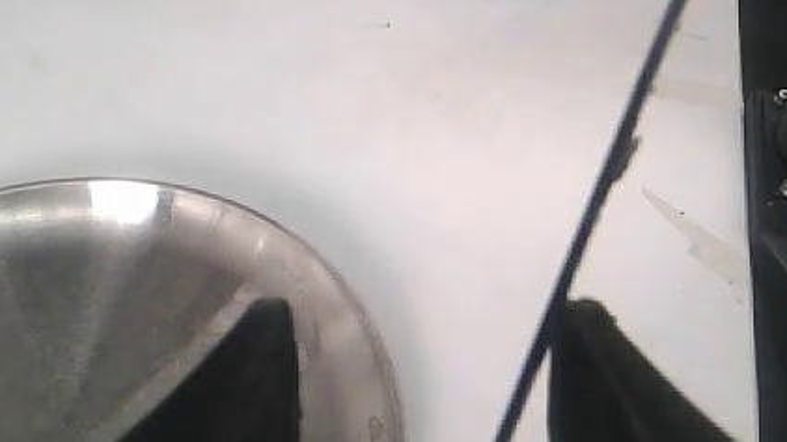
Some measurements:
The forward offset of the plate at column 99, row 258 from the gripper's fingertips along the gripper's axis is 26 centimetres.
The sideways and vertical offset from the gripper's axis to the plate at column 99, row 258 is 14 centimetres left and 13 centimetres down.
